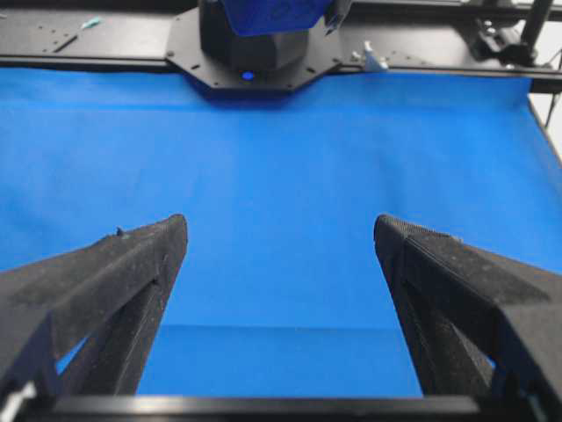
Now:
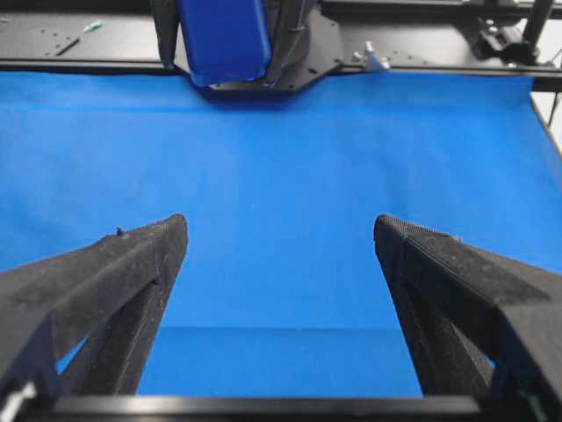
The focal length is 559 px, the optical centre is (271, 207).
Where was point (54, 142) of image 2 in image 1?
[52, 140]
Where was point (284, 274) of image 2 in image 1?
[282, 274]
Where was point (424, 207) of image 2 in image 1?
[422, 208]
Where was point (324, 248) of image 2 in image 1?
[322, 248]
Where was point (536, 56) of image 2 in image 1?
[534, 58]
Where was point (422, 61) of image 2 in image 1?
[421, 62]
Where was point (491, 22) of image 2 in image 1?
[489, 23]
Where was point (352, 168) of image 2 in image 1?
[351, 168]
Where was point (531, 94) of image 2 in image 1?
[529, 95]
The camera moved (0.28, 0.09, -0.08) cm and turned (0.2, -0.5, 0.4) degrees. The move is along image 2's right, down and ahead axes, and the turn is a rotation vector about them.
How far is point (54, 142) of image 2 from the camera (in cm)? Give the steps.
In image 1: (52, 140)
Lens distortion: small
Corrected for the turn = (52, 140) rotated by (-0.2, 0.5, -0.4) degrees = (57, 144)
Disparity in x = 57 - 54 = 3 px, too small to triangulate
Depth ≈ 55.8 cm
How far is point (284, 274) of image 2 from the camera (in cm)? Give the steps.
In image 1: (282, 274)
Lens distortion: small
Corrected for the turn = (282, 274) rotated by (-0.2, 0.5, -0.4) degrees = (287, 276)
Disparity in x = 287 - 284 = 3 px, too small to triangulate
Depth ≈ 45.7 cm
